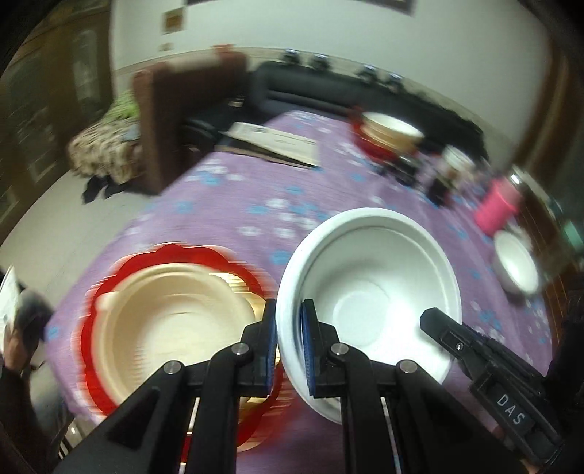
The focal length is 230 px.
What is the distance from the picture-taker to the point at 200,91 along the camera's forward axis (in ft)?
3.48

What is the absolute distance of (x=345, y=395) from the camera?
6.2 cm

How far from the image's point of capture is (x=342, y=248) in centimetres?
14.4

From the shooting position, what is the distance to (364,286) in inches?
6.42

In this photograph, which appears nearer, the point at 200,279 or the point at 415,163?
the point at 200,279

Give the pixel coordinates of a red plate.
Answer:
(88, 361)

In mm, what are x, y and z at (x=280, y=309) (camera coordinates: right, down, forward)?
(-5, 31, 107)

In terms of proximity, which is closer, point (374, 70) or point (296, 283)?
point (296, 283)

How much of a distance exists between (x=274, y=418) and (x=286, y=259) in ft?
0.58

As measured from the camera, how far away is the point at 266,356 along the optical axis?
0.08 metres

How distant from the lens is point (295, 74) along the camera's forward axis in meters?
1.17

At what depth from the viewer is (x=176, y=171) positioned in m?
1.28

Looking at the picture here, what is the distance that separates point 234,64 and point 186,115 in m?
0.57

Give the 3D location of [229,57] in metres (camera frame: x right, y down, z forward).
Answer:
(-0.411, -1.303, 1.098)

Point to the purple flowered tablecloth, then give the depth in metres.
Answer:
(226, 204), 0.316 metres

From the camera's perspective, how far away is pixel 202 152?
116.4cm

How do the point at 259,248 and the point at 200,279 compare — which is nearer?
the point at 200,279

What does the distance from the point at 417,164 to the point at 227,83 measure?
146.2 centimetres

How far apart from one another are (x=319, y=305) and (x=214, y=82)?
156.5cm
